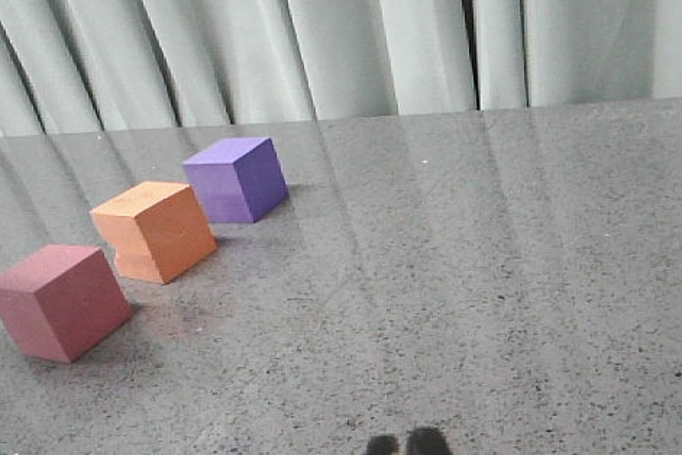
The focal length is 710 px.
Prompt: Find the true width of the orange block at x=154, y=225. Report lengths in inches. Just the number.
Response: 3.0

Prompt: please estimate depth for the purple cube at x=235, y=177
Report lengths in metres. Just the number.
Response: 0.625

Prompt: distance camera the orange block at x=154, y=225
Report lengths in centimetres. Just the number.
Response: 55.6

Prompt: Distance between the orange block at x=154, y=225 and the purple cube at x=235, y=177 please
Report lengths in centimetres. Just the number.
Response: 9.6

